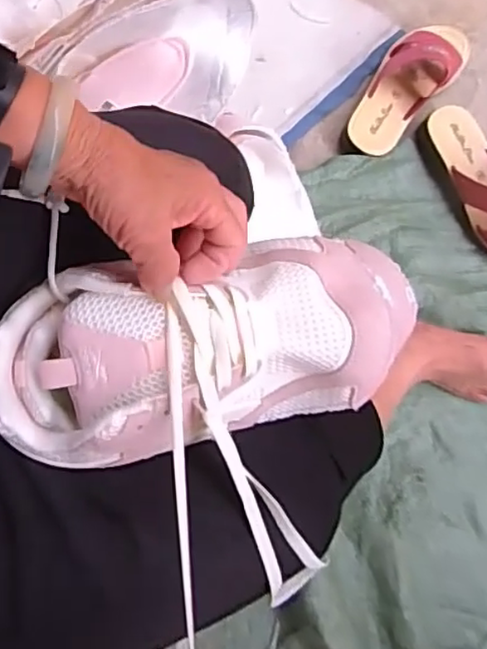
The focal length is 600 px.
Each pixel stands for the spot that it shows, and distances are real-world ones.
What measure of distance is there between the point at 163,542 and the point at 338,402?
0.423 ft

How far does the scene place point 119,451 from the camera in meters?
0.358

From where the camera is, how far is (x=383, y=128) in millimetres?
780

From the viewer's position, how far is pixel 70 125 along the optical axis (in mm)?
276

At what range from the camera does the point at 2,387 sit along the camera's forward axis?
0.350 meters

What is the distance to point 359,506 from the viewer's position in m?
0.765

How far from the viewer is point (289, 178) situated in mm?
692

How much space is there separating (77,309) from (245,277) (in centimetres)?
10.8

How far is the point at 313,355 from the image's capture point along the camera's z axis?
1.237 ft

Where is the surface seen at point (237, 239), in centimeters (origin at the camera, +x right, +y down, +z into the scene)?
(-0.5, -5.0, 34.6)

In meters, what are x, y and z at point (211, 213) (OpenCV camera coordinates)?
(-0.018, -0.061, 0.322)

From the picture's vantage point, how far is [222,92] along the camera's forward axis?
55.8 cm

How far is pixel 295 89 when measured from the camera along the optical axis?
796 mm

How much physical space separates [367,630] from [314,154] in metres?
0.516

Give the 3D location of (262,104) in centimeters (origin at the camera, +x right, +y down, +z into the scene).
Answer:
(2.6, -29.6, 78.8)

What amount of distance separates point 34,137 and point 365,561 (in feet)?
2.046

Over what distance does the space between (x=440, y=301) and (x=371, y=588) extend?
1.032 ft
